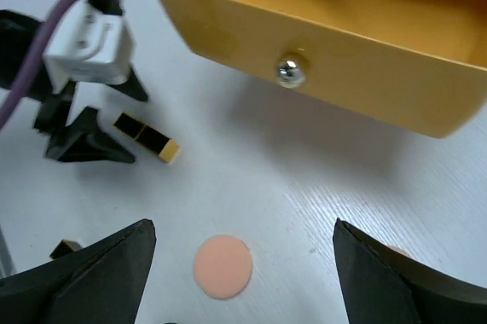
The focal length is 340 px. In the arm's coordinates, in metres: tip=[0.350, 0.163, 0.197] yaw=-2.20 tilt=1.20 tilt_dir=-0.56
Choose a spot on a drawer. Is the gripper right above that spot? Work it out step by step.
Drawer: pixel (408, 54)
Where the gripper would land: (283, 265)
Error right in the image ~ 0.084 m
Error up in the image ~ 0.094 m
Image right, in the arm's axes = (cos(yaw), sin(yaw)) = (cos(-2.20), sin(-2.20)) = (-0.589, -0.808)
Image up, in the arm's axes = (-sin(yaw), cos(yaw)) = (0.808, -0.589)
Move = error right * image right + error up * image up = 0.084 * (-0.589, -0.808) + 0.094 * (0.808, -0.589) = (0.026, -0.123) m
Target = tip + move = (0.350, 0.163) + (0.026, -0.123) = (0.376, 0.040) m
Distance to move = sqrt(0.026**2 + (-0.123)**2) = 0.126 m
Lined up (within 0.02 m)? 0.126 >= 0.02, so no
